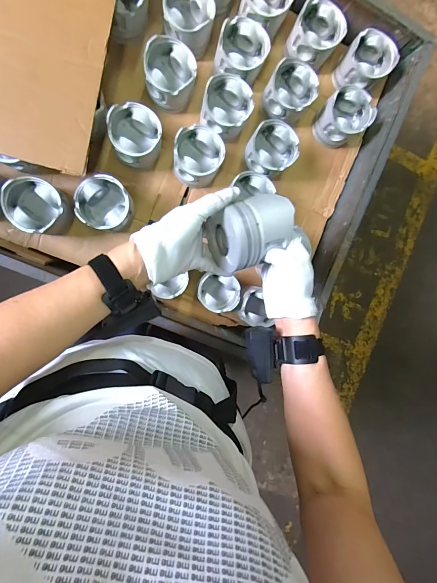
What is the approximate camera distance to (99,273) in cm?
33.3

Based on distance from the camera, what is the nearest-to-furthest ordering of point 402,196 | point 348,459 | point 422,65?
point 348,459 → point 422,65 → point 402,196

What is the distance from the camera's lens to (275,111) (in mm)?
628

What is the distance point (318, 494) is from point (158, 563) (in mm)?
252

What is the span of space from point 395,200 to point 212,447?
139.1 cm

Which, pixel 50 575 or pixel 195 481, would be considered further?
pixel 195 481

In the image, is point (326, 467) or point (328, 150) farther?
point (328, 150)

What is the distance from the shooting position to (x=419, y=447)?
1.522m

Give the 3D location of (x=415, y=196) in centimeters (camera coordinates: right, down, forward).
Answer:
(84.7, -40.8, 136.1)

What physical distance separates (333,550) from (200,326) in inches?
18.65

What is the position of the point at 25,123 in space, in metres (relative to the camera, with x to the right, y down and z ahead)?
(-0.314, -0.274, 0.515)

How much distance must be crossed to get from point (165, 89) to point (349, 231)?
434 millimetres

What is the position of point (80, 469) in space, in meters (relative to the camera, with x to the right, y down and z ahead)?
(-0.083, 0.106, 0.189)

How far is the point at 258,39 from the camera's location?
0.590 metres

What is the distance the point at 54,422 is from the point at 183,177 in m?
0.488

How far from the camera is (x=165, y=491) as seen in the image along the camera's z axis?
0.642 ft

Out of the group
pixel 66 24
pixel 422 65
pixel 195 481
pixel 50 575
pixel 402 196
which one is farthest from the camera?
pixel 402 196

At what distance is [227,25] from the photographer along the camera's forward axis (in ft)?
1.855

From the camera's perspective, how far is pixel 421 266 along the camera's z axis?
1471mm

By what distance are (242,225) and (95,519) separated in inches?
12.12

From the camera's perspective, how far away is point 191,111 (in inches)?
25.95

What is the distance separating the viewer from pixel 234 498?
209 millimetres

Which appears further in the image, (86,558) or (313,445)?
(313,445)
